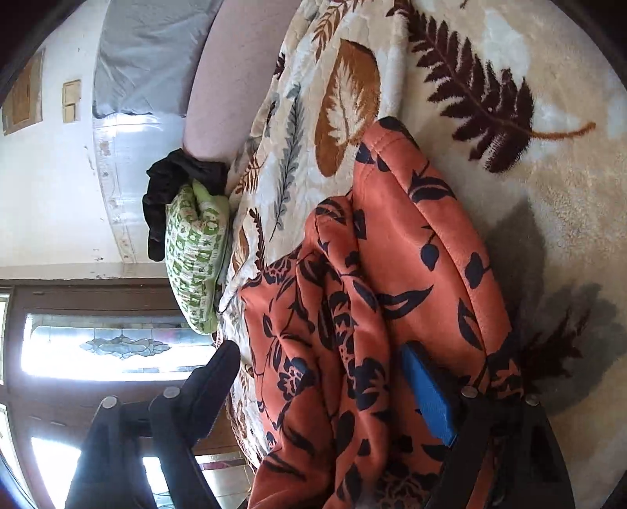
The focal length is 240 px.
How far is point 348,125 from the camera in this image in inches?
7.72

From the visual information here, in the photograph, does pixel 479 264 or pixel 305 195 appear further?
pixel 305 195

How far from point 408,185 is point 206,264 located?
0.602 meters

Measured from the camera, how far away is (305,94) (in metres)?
0.261

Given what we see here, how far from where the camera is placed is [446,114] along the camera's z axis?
106 mm

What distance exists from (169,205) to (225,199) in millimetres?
206

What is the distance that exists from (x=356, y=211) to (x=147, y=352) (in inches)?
52.30

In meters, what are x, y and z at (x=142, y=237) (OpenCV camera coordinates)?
(-0.913, -0.197, 1.001)

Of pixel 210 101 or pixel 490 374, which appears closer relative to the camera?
pixel 490 374

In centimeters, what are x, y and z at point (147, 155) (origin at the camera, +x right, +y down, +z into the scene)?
(-63.4, -44.8, 64.9)

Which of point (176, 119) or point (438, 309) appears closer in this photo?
point (438, 309)

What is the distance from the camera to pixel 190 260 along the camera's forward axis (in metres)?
0.579

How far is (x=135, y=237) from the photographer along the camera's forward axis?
98.1 cm

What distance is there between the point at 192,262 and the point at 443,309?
0.629m

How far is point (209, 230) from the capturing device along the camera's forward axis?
526 mm

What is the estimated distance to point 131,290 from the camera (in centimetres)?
109.2

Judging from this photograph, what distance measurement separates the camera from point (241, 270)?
0.469m
